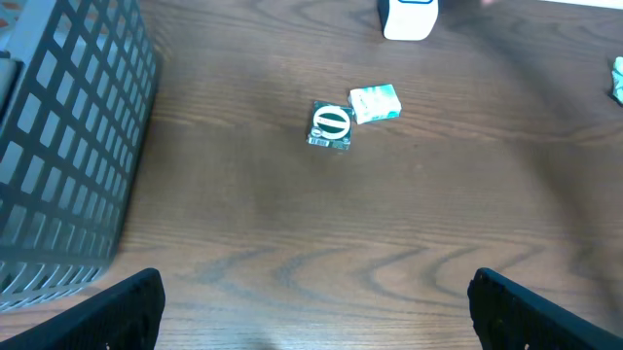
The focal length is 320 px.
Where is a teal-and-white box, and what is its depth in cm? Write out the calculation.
Location: (375, 102)
Edge pixels: (353, 107), (398, 99)
Apparent size = √((398 - 353)² + (107 - 99)²) = 46 px
Physical size ≈ 7.4 cm
Distance = focal length × physical size / apparent size = 320 × 7.4 / 46 = 51.5 cm
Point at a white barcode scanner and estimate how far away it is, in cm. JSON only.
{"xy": [407, 15], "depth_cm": 53.7}
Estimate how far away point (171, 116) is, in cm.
47.3
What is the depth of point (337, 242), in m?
0.443
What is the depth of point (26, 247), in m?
0.229
